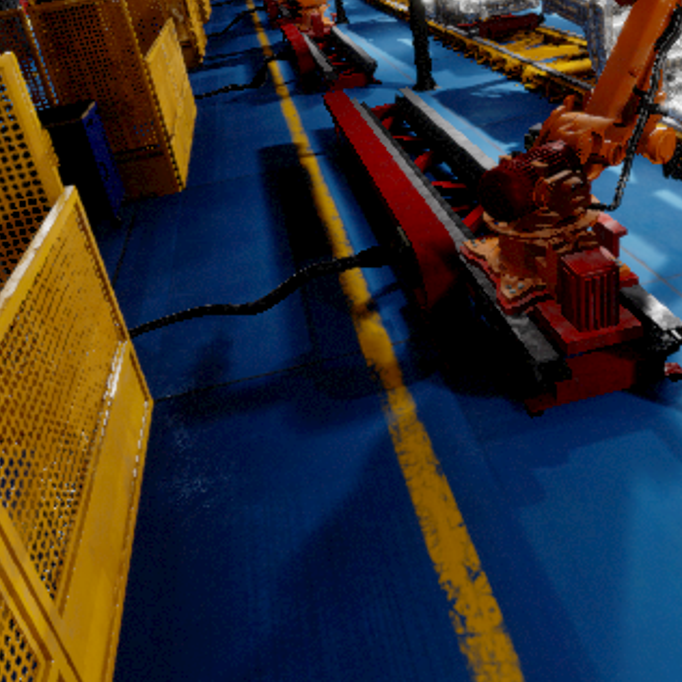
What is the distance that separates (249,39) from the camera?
16.6m

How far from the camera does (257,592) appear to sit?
3249 mm

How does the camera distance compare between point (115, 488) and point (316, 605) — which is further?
point (115, 488)

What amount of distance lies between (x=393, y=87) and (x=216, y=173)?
3.63 metres

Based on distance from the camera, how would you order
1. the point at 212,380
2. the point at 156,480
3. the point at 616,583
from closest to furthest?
the point at 616,583, the point at 156,480, the point at 212,380

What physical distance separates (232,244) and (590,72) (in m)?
5.59

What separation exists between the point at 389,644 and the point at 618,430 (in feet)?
5.19

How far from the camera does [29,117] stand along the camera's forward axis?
3.36 meters

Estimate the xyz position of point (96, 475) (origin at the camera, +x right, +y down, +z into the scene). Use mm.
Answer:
(-1098, 575, 3257)

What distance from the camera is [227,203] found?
285 inches

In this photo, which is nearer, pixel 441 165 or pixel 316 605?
pixel 316 605

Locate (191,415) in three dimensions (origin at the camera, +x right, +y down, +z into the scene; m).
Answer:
(-0.91, 0.42, 4.36)

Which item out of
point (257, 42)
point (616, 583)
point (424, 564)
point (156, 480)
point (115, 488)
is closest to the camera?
point (616, 583)

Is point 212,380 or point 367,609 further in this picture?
point 212,380

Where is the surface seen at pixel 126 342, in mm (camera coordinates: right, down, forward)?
(-1275, -23, 4179)

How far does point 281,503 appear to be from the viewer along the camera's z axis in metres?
3.64

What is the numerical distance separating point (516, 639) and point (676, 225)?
3656mm

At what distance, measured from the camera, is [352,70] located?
35.8ft

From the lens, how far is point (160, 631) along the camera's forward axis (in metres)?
3.18

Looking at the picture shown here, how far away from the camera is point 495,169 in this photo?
3.56m

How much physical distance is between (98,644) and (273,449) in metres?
1.28

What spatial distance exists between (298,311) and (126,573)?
7.36ft

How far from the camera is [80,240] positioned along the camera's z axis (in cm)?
373
